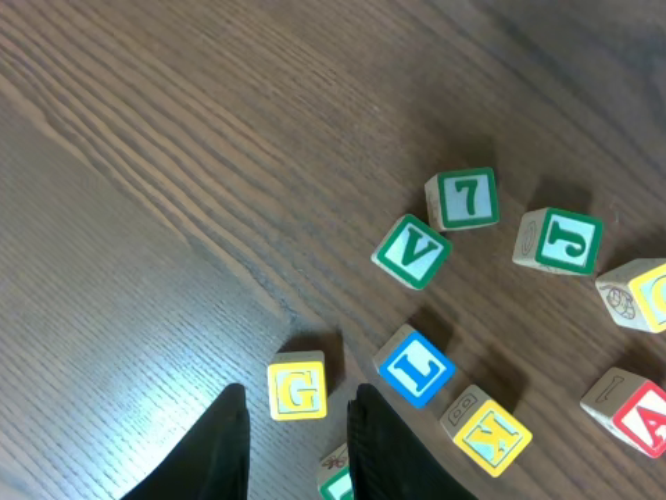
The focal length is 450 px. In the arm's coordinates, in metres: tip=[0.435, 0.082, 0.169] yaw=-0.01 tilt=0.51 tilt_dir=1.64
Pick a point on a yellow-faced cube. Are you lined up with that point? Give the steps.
Yellow-faced cube: at (296, 372)
Spot straight below the gripper: (306, 322)
Offset right in the picture ≈ -0.004 m
Offset up in the picture ≈ -0.024 m
Picture right, in the arm's axes = (cos(yaw), sin(yaw)) = (cos(-0.01), sin(-0.01)) = (1.000, -0.010)
Picture up, in the arm's axes = (-sin(yaw), cos(yaw)) = (0.010, 1.000)
Move = offset right × picture right + offset up × picture up = -0.004 × (1.000, -0.010) + (-0.024) × (0.010, 1.000) = (-0.004, -0.024) m
Target = tip + move = (0.435, 0.082) + (-0.004, -0.024) = (0.431, 0.058) m
Length of the move = √((-0.004)² + (-0.024)²) = 0.024 m
Lined up (within 0.02 m)? 0.024 ≥ 0.02, so no
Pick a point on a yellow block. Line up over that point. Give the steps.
Yellow block: at (493, 438)
Spot straight below the gripper: (306, 322)
Offset right in the picture ≈ 0.099 m
Offset up in the picture ≈ -0.056 m
Picture right, in the arm's axes = (cos(yaw), sin(yaw)) = (cos(-0.01), sin(-0.01)) = (1.000, -0.010)
Picture up, in the arm's axes = (-sin(yaw), cos(yaw)) = (0.010, 1.000)
Move = offset right × picture right + offset up × picture up = 0.099 × (1.000, -0.010) + (-0.056) × (0.010, 1.000) = (0.098, -0.057) m
Target = tip + move = (0.435, 0.082) + (0.098, -0.057) = (0.533, 0.025) m
Length of the move = √(0.098² + (-0.057)²) = 0.113 m
Already lined up (within 0.02 m)? 0.113 ≥ 0.02, so no
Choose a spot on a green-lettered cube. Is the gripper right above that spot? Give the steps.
Green-lettered cube: at (410, 256)
Spot straight below the gripper: (306, 322)
Offset right in the picture ≈ 0.056 m
Offset up in the picture ≈ 0.039 m
Picture right, in the arm's axes = (cos(yaw), sin(yaw)) = (cos(-0.01), sin(-0.01)) = (1.000, -0.010)
Picture up, in the arm's axes = (-sin(yaw), cos(yaw)) = (0.010, 1.000)
Move = offset right × picture right + offset up × picture up = 0.056 × (1.000, -0.010) + 0.039 × (0.010, 1.000) = (0.056, 0.038) m
Target = tip + move = (0.435, 0.082) + (0.056, 0.038) = (0.491, 0.120) m
Length of the move = √(0.056² + 0.038²) = 0.068 m
Lined up (within 0.02 m)? 0.068 ≥ 0.02, so no
